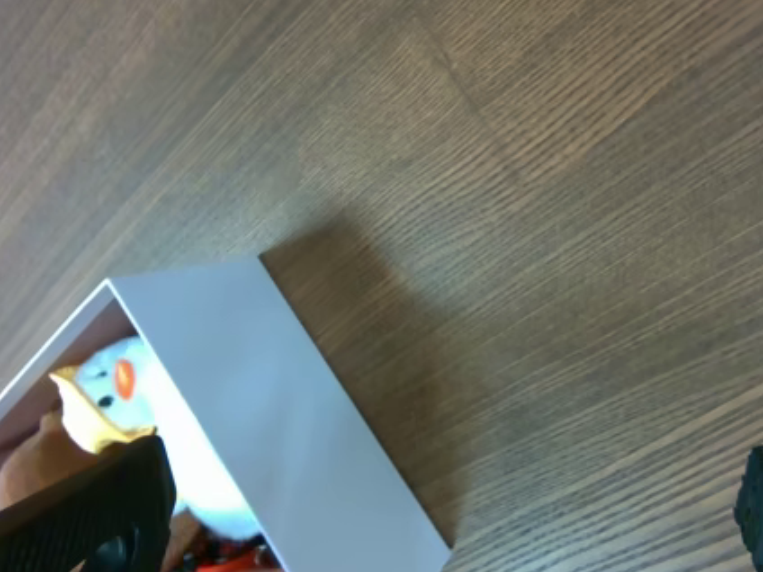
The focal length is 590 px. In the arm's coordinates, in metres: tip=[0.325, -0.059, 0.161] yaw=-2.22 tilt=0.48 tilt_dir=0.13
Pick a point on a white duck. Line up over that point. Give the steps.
White duck: at (121, 398)
Where the gripper would land: (603, 296)
Gap right in the image: about -0.213 m
Gap up in the image: about -0.051 m
Image right, in the arm's axes = (cos(yaw), sin(yaw)) = (cos(-2.22), sin(-2.22)) = (-0.605, -0.797)
Image up, in the arm's axes = (-sin(yaw), cos(yaw)) = (0.797, -0.605)
Move = gap right * image right + gap up * image up = -0.213 * (-0.605, -0.797) + (-0.051) * (0.797, -0.605) = (0.088, 0.201) m
Target = tip + move = (0.325, -0.059) + (0.088, 0.201) = (0.413, 0.142) m
Distance to move = sqrt(0.088^2 + 0.201^2) = 0.219 m
Lined up already (within 0.02 m)? 0.219 >= 0.02, so no
